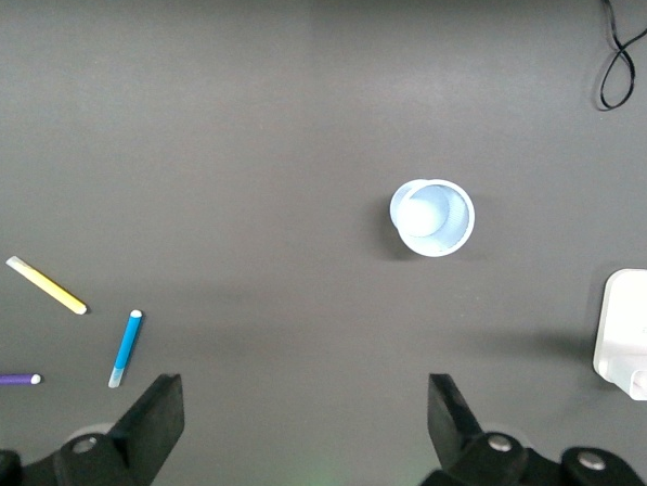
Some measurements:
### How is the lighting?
The lighting is soft and somewhat dim, with gentle shadows on the grey surface.

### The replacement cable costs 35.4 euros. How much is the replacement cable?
35.4 euros

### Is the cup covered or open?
Open, with no lid.

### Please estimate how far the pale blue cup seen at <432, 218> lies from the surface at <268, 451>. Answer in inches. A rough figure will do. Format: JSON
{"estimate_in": 18}

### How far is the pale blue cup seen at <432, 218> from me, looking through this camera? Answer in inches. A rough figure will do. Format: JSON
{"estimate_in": 23}

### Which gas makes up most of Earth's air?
Nitrogen

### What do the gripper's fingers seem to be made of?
They look like black plastic with metal screws.

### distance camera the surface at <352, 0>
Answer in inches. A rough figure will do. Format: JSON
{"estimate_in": 21}

